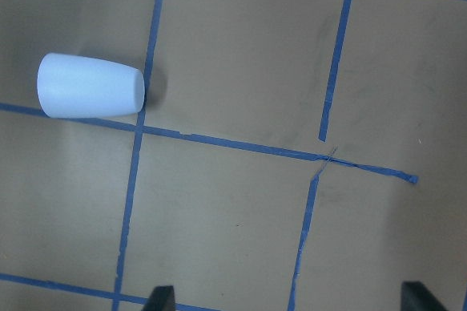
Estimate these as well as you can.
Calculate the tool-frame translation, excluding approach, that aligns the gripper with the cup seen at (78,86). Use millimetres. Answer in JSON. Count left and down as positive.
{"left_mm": 223, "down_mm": -112}

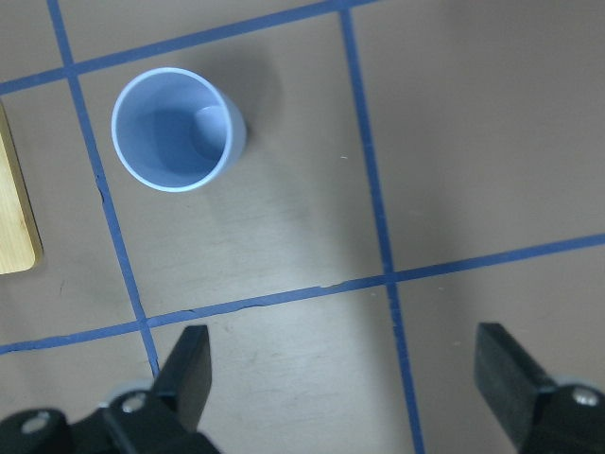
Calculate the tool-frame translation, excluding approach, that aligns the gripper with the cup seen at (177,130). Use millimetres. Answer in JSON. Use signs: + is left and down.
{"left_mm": 129, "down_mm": -73}

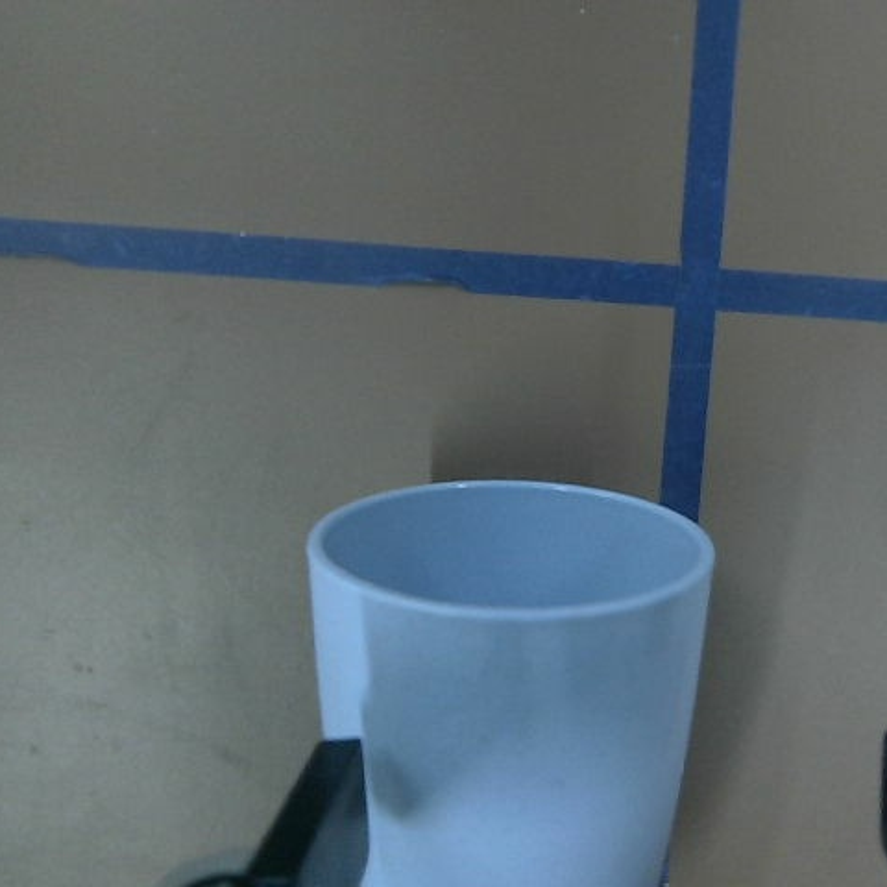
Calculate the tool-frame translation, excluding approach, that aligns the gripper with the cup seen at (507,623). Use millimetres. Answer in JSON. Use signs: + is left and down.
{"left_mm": 19, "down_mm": -33}

